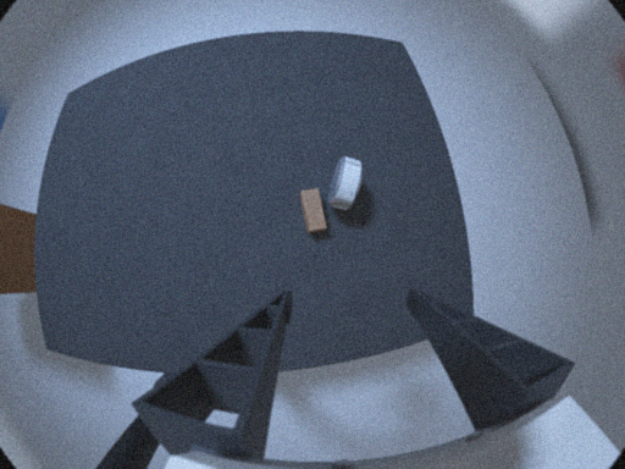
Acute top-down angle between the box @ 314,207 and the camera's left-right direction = 78 degrees
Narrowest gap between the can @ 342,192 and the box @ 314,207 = 0.012 m
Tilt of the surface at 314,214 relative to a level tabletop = 0 degrees
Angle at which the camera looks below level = 80 degrees
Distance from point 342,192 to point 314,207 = 0.059 m
